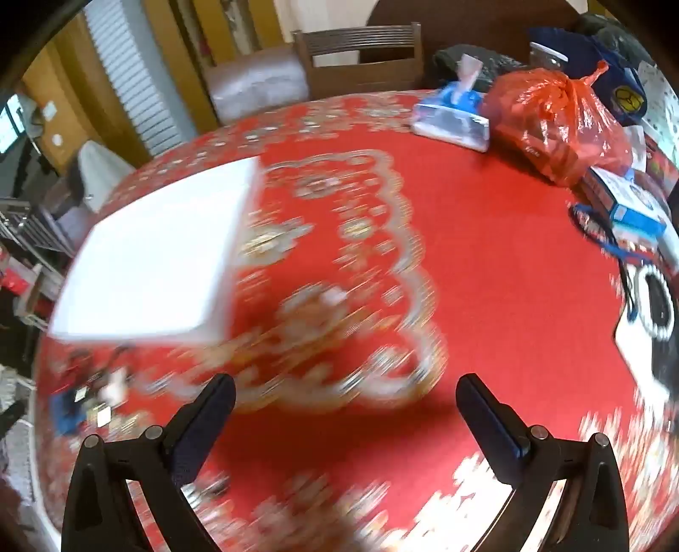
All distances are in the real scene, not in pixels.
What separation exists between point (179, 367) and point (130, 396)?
6.6 cm

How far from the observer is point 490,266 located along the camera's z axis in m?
0.192

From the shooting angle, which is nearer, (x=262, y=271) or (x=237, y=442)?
(x=237, y=442)

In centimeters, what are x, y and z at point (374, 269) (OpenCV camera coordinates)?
(2.5, -2.5, 20.0)

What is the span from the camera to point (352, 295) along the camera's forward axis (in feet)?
0.625

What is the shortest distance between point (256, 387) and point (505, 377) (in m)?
0.168

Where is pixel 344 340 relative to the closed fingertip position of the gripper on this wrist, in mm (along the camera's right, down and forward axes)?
(0, -11, 44)

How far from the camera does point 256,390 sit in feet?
0.527

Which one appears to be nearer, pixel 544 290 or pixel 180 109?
pixel 544 290

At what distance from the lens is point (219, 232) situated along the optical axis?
241 mm

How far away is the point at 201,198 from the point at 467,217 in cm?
30.7

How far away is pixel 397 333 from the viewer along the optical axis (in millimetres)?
172

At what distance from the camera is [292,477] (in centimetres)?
13.0

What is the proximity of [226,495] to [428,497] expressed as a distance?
0.416 feet

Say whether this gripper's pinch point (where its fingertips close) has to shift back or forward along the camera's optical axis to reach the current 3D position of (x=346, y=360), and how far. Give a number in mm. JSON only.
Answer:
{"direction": "forward", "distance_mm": 37}

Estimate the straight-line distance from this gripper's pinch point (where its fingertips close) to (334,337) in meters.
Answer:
0.048

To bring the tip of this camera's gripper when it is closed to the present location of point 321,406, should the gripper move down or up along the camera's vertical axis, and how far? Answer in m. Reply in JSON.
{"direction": "down", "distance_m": 0.028}

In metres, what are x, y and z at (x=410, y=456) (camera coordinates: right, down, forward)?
(0.040, 0.091, 0.131)

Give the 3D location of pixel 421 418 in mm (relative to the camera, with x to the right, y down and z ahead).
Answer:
(48, 70, 142)

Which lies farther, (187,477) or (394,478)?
(394,478)

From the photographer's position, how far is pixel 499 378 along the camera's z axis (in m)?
0.147

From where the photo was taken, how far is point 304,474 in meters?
0.131

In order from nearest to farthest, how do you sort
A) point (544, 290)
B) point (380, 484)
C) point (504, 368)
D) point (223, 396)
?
point (223, 396) < point (380, 484) < point (504, 368) < point (544, 290)

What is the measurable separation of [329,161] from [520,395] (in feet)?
1.026

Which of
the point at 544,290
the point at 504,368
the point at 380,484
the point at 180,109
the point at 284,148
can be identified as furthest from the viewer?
the point at 180,109

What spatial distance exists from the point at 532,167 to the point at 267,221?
0.372 metres

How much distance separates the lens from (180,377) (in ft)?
0.550
